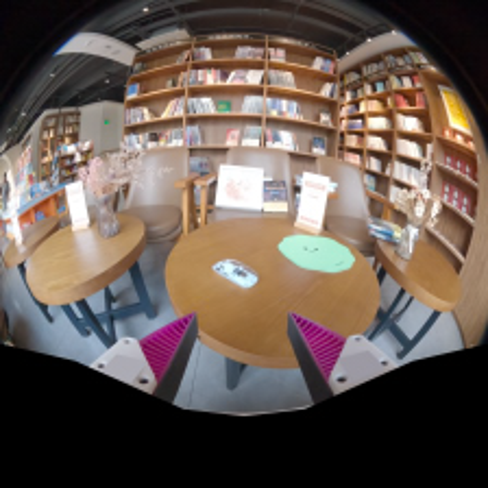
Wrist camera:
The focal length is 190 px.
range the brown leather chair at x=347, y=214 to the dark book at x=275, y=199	0.587 m.
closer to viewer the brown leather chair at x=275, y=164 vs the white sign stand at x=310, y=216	The white sign stand.
